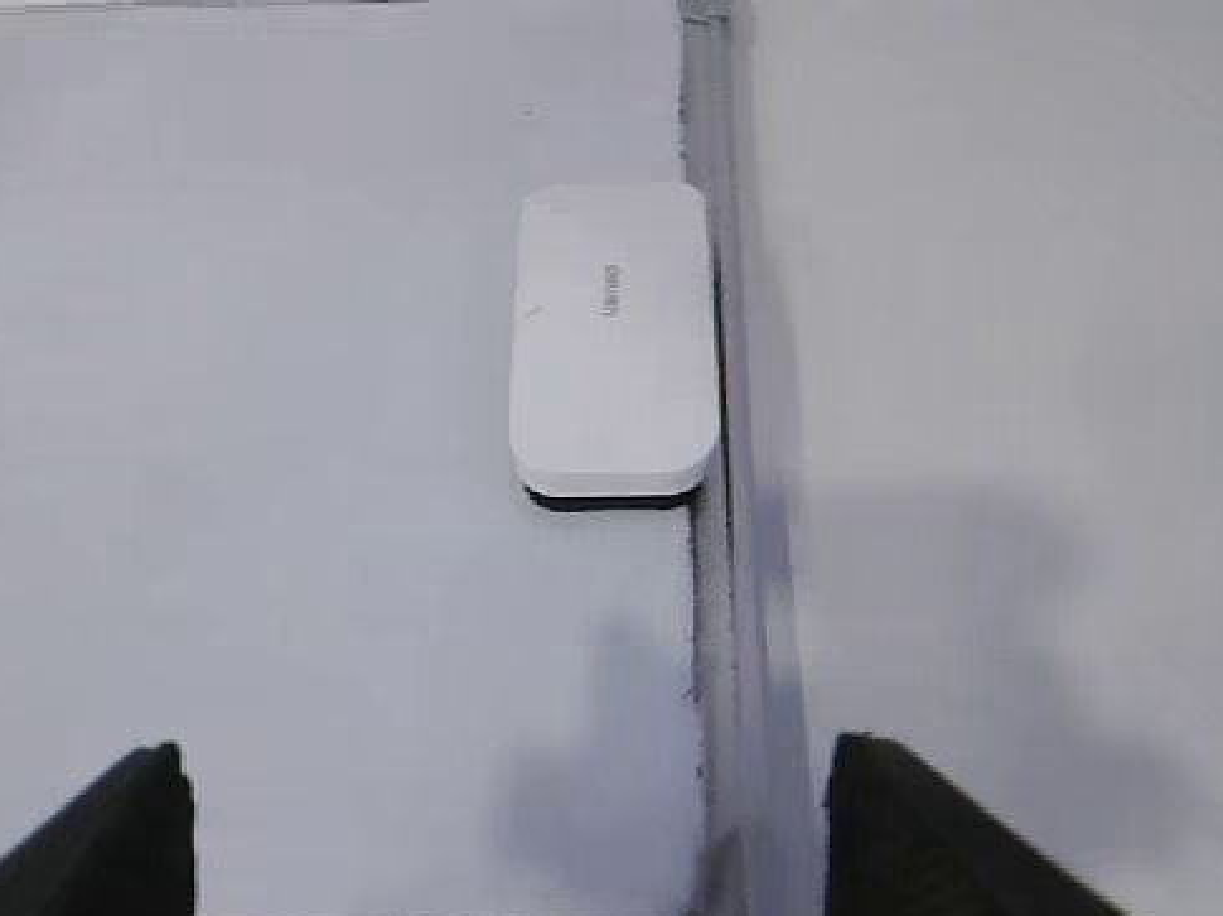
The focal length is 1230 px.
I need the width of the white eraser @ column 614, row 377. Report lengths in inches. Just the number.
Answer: 2.4
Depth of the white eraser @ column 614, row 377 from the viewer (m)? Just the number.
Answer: 0.365
